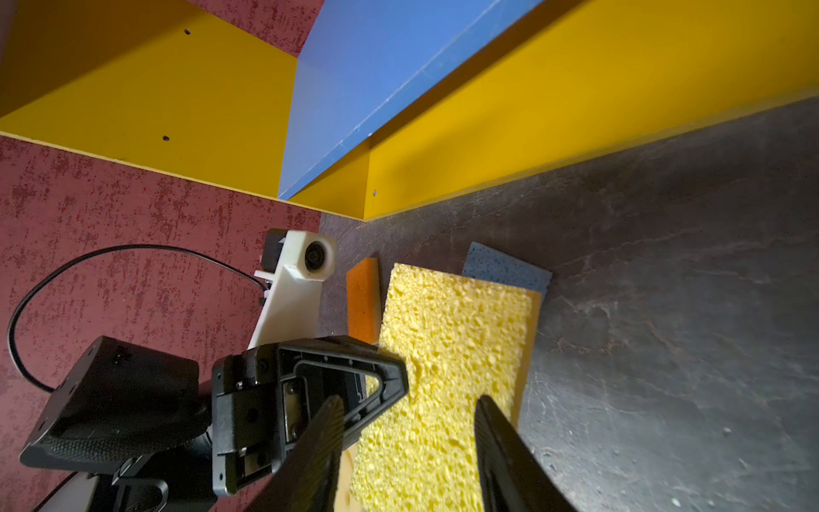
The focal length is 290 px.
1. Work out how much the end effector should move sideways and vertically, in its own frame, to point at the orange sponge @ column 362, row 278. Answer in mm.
63 mm to the left and 136 mm down
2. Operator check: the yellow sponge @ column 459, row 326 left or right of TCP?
right
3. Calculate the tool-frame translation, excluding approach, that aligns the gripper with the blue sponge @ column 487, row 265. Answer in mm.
73 mm to the right and 36 mm down
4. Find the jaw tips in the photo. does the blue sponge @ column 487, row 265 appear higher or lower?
higher
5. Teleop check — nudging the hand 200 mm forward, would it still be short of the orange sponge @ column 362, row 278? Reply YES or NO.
YES
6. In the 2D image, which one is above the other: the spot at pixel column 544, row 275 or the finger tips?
the spot at pixel column 544, row 275
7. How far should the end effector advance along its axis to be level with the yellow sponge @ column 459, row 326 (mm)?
about 43 mm
